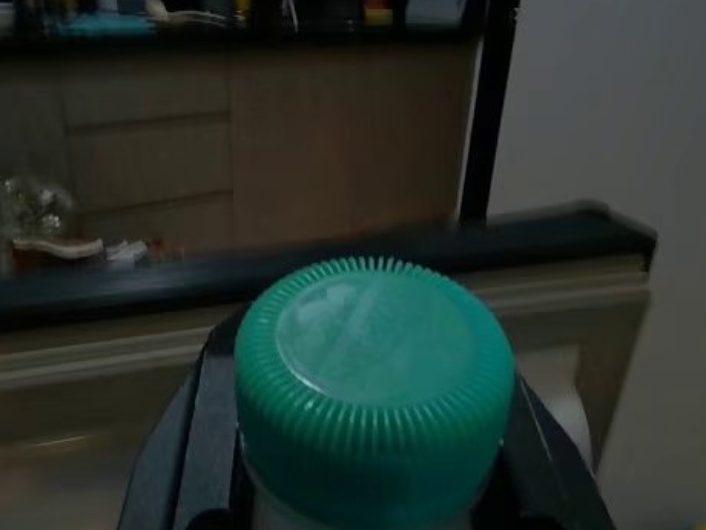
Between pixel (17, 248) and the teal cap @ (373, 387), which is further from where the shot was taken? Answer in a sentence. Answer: Comparing how far the teal cap @ (373, 387) and pixel (17, 248) are from the camera, the farther is pixel (17, 248).
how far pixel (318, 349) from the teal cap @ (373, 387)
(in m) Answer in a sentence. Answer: Measured point to point, pixel (318, 349) and the teal cap @ (373, 387) are 0.007 metres apart.
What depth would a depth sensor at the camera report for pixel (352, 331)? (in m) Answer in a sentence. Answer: Pixel (352, 331) appears at a camera distance of 0.068 metres.
